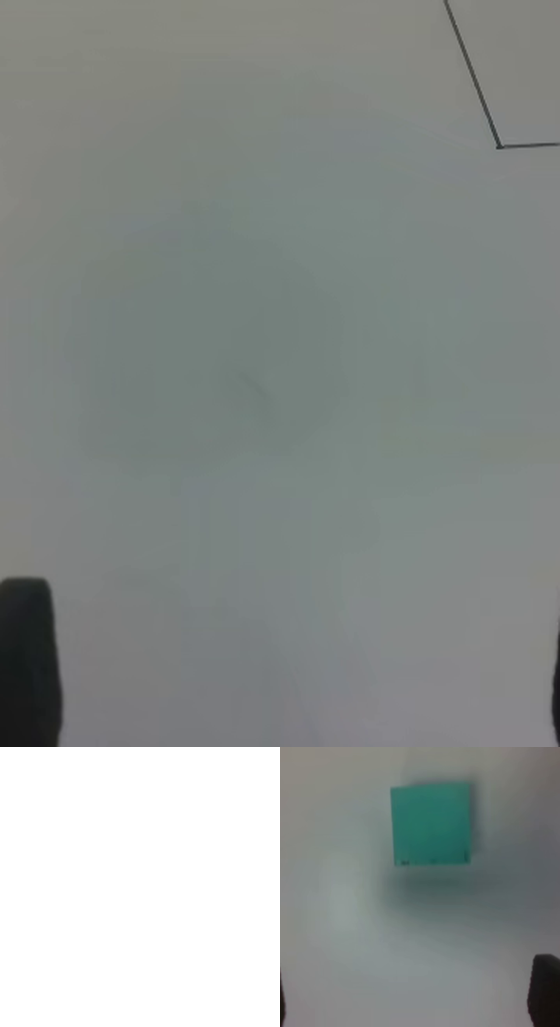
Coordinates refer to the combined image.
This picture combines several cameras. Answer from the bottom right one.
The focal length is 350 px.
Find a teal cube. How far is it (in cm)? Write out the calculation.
Pixel: (432, 824)
Edges: (431, 783), (435, 865)
Size in the image = sqrt((435 - 431)^2 + (865 - 783)^2) = 82 px
Actual size: about 4.2 cm
Distance = focal length * actual size / size in the image = 350 * 4.2 / 82 = 17.9 cm
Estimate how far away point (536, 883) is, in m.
0.213
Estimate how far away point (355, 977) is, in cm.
23.5
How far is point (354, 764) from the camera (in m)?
0.223
